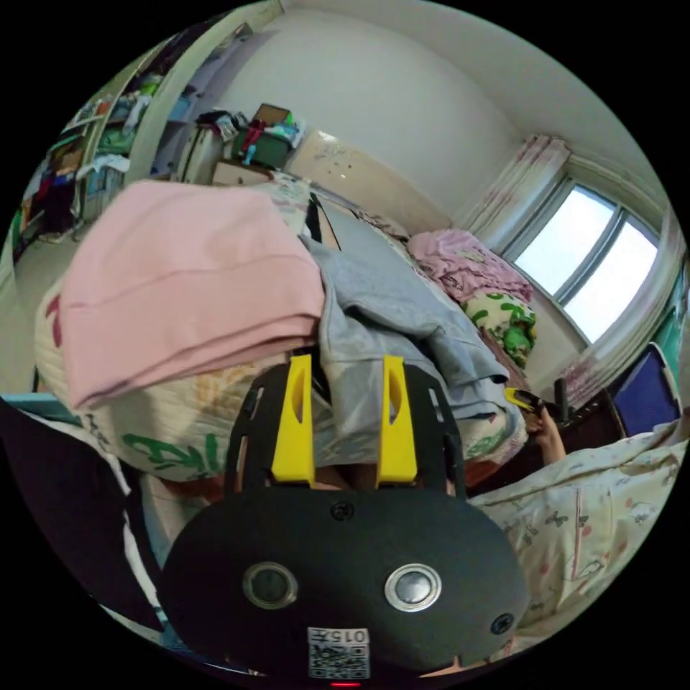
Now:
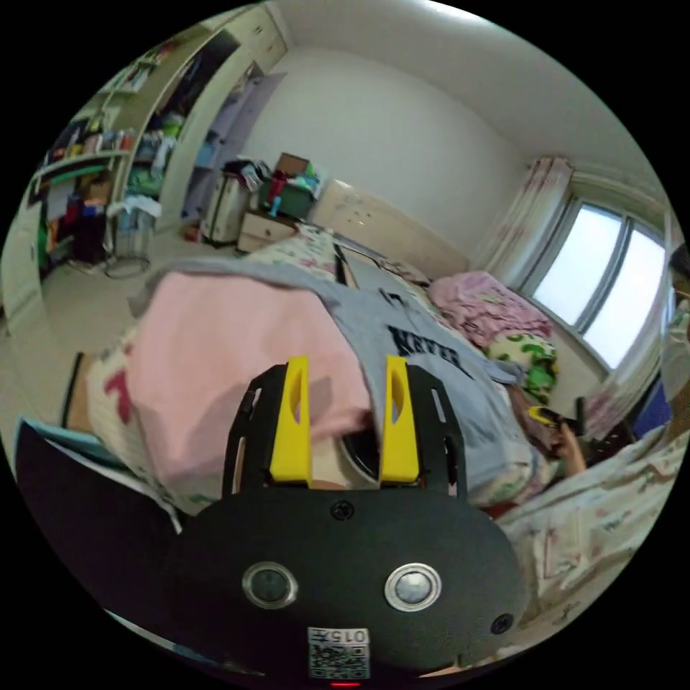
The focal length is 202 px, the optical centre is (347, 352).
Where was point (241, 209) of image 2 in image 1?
[213, 159]
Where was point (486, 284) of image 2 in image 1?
[468, 243]
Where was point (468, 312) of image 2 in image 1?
[447, 266]
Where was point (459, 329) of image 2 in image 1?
[437, 282]
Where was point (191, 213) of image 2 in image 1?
[162, 168]
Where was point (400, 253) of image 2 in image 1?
[381, 206]
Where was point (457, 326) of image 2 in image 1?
[435, 279]
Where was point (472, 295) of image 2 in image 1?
[453, 250]
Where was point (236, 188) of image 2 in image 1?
[209, 139]
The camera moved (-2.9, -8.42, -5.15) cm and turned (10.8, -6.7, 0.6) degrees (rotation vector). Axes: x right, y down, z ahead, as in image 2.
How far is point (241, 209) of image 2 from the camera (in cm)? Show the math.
In image 1: (213, 159)
Lens distortion: too large to triangulate
Depth by eye ≈ 176.9 cm
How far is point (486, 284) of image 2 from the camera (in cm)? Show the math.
In image 1: (468, 243)
Lens distortion: too large to triangulate
Depth by eye ≈ 155.8 cm
